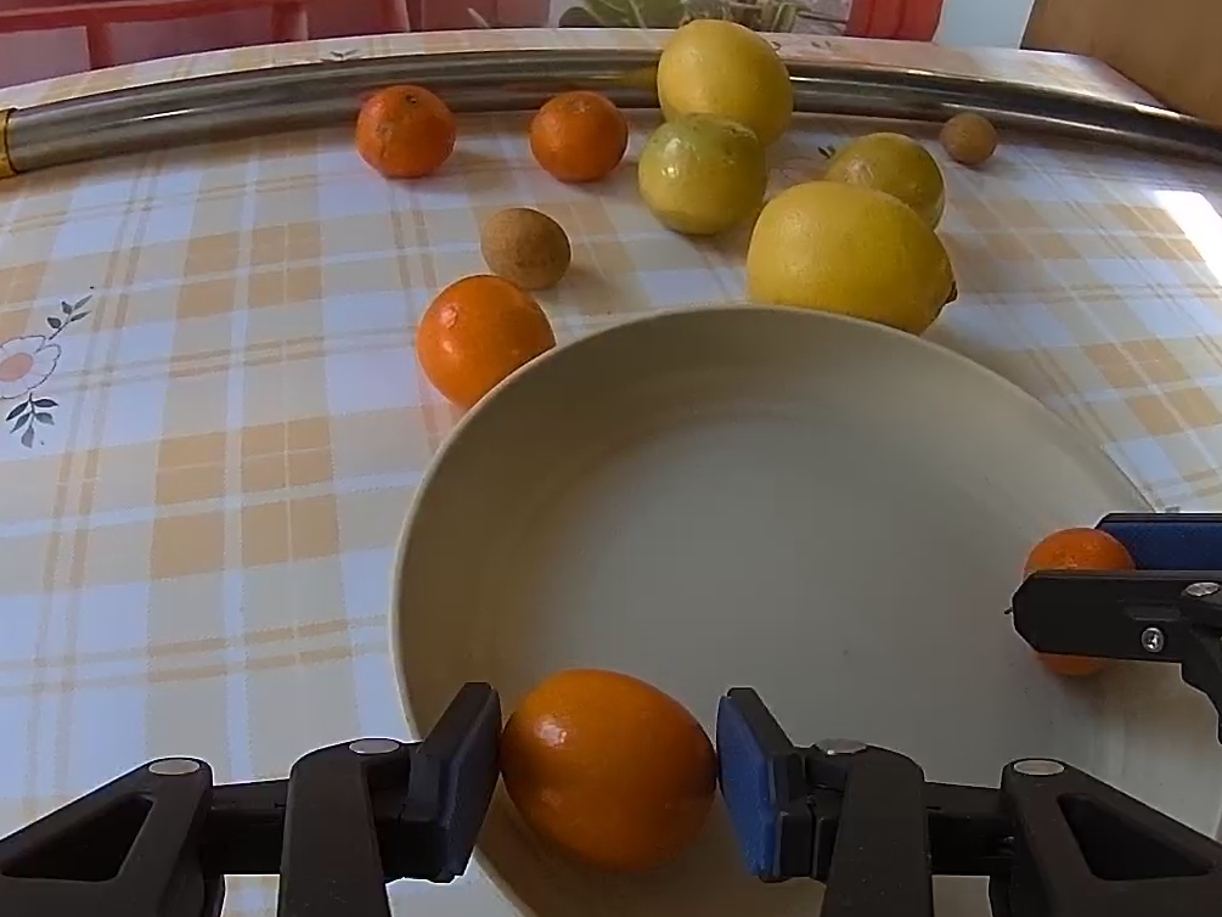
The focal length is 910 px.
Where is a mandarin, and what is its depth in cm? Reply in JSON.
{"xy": [603, 763], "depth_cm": 13.2}
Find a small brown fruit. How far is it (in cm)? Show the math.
Pixel: (522, 241)
Edges: (482, 248), (569, 248)
Size in the image = 569 − 482 = 87 px
True size ≈ 2.8 cm
Distance = focal length × true size ÷ size in the image = 910 × 2.8 ÷ 87 = 29.3 cm
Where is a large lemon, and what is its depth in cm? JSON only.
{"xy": [826, 247], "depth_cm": 25.2}
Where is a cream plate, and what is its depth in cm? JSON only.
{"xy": [792, 505], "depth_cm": 23.1}
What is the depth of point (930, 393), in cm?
24.6
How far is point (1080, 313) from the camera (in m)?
0.32
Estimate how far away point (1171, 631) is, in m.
0.15
